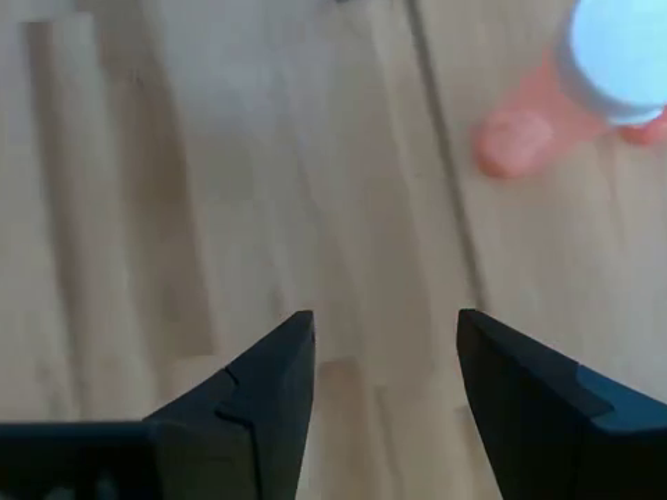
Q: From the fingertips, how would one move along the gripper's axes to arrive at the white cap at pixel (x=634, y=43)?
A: Roughly 4.1 centimeters to the right, 6.3 centimeters up and 0.7 centimeters back.
